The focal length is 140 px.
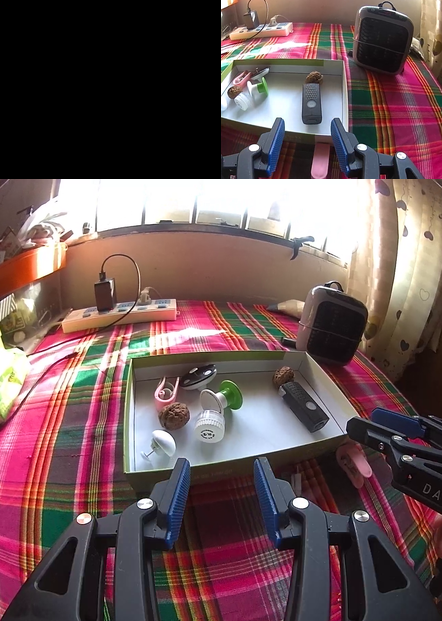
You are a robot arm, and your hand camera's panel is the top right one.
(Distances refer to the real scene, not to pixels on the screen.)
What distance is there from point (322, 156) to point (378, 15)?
0.235 meters

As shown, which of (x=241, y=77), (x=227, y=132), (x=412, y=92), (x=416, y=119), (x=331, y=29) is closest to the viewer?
(x=227, y=132)

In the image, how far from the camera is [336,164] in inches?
6.04

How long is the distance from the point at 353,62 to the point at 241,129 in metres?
0.261

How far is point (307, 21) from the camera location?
547 millimetres

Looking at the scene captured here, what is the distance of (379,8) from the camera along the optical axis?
20.9cm

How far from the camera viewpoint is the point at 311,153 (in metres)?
0.161

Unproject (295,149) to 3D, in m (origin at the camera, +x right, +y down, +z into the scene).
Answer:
(-0.044, 0.079, 0.162)

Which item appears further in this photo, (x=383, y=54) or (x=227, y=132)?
(x=383, y=54)

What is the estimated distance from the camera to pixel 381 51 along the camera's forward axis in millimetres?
243

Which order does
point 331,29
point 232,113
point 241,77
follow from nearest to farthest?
point 232,113 → point 241,77 → point 331,29

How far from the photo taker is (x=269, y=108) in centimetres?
20.2

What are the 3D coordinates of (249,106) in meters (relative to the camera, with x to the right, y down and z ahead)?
(-0.137, 0.030, 0.200)

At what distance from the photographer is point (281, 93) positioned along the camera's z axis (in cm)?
22.6

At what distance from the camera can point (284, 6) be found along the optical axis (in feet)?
1.643

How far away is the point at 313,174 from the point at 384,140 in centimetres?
11.2

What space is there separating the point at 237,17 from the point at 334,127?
0.737 metres

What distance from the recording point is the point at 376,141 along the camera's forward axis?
0.178m

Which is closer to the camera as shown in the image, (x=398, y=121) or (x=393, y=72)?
(x=398, y=121)

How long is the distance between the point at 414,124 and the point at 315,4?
551mm

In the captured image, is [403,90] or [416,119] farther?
[403,90]

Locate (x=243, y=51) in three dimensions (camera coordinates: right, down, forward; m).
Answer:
(-0.260, -0.118, 0.335)

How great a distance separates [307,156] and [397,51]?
0.756 ft
